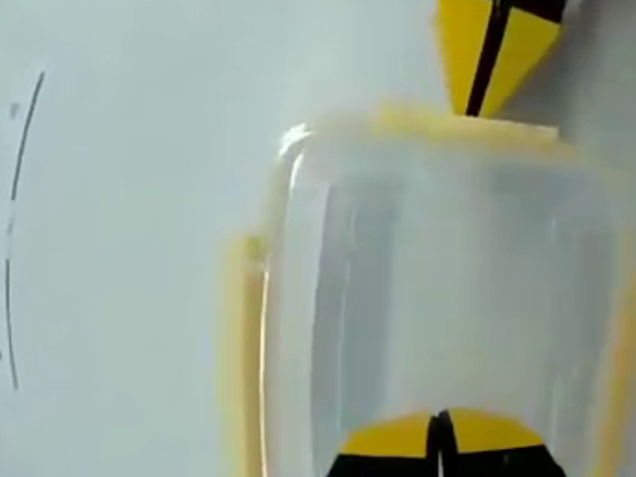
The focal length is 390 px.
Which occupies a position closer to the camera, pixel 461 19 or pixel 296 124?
pixel 461 19

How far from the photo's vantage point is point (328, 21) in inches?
8.27

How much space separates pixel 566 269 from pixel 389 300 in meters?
0.095

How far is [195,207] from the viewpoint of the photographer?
22.4cm

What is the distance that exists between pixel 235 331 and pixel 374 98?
149mm

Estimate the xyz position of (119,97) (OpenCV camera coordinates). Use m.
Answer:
(-0.153, -0.097, 0.247)

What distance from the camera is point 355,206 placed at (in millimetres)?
200

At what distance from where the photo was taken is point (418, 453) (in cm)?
7.6

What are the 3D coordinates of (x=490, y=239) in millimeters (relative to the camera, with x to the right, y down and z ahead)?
(86, 1, 183)

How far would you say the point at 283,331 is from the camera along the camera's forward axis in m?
0.207

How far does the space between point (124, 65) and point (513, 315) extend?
1.011 ft

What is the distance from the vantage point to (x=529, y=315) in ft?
0.578

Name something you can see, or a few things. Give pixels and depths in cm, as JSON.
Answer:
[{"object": "box", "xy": [442, 324], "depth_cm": 18.7}, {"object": "bench", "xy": [110, 156], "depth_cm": 24.5}]

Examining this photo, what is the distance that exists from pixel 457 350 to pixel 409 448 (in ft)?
0.387

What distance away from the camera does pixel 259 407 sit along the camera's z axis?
0.210m

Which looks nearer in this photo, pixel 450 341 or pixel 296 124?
pixel 450 341

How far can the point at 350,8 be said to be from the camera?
0.207 m
